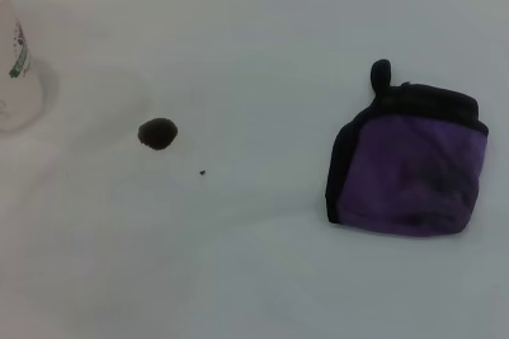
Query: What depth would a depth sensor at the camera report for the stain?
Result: 0.61m.
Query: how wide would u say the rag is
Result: 0.11m.
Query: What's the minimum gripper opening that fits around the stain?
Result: 0.03m.
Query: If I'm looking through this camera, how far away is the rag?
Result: 0.56m.
